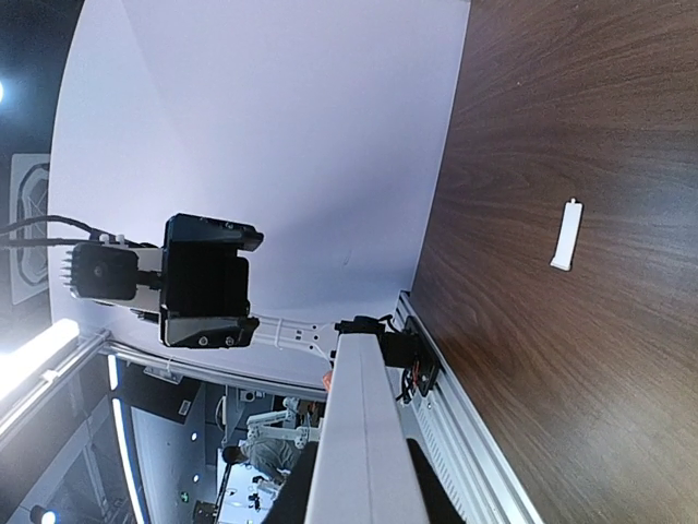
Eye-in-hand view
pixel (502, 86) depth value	48 centimeters
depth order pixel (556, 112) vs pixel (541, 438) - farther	Pixel (556, 112)
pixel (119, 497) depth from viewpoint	315 centimeters
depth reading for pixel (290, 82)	70 centimeters
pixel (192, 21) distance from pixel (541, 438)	95 centimeters
